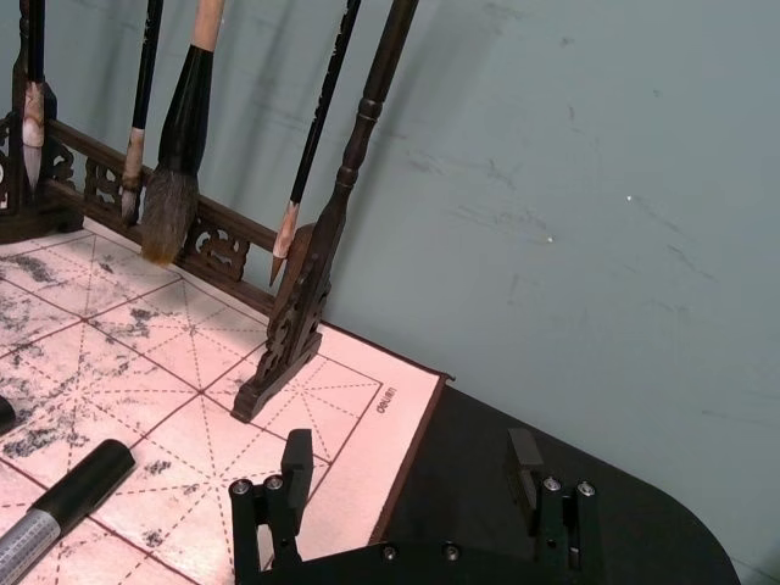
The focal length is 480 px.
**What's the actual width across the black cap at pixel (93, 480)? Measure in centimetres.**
2.1 cm.

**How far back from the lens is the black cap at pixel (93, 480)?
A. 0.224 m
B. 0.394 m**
A.

